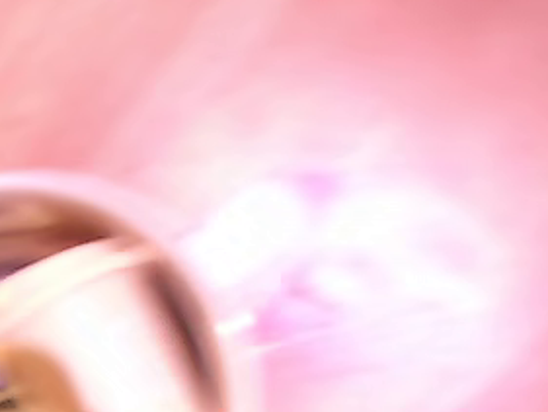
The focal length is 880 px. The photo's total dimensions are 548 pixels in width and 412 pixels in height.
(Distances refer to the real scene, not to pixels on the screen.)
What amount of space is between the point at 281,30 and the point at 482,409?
110 mm

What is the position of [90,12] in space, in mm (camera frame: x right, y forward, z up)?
(-48, 233, 51)

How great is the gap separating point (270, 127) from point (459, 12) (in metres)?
0.059

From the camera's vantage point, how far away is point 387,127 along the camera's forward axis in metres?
0.238

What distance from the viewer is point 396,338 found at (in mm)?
229

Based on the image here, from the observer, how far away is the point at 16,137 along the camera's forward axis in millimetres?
225

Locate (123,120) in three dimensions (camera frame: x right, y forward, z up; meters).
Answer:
(-0.039, 0.230, 0.023)

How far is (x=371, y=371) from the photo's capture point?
0.745 ft

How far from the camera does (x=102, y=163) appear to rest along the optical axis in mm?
227

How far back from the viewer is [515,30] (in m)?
0.247

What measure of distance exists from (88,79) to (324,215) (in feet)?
0.233

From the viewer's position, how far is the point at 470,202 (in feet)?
0.781

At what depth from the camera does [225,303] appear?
22.5 centimetres

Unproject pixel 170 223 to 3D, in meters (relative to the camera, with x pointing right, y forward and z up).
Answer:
(-0.026, 0.227, -0.004)

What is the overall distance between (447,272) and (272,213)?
0.047m

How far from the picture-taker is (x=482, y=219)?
0.780ft

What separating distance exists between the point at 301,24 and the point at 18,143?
8.1 centimetres
